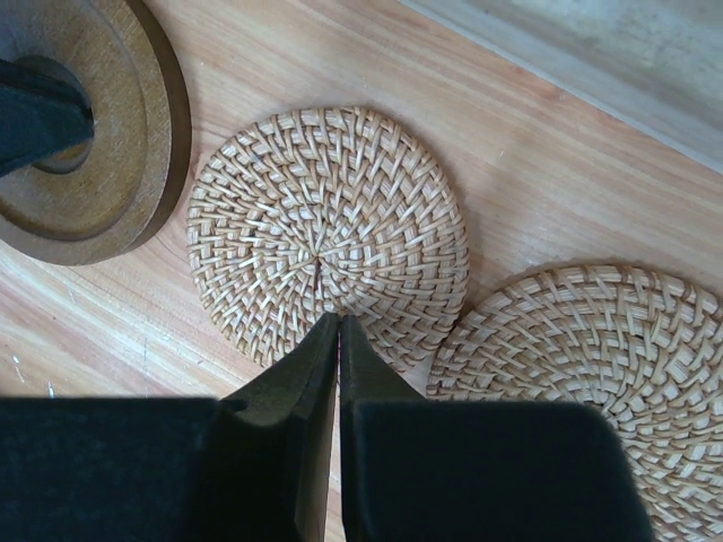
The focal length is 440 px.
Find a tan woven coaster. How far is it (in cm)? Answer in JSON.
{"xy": [322, 209], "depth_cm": 14.2}
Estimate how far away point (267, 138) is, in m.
0.141
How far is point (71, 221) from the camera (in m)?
0.165
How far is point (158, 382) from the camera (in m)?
0.189
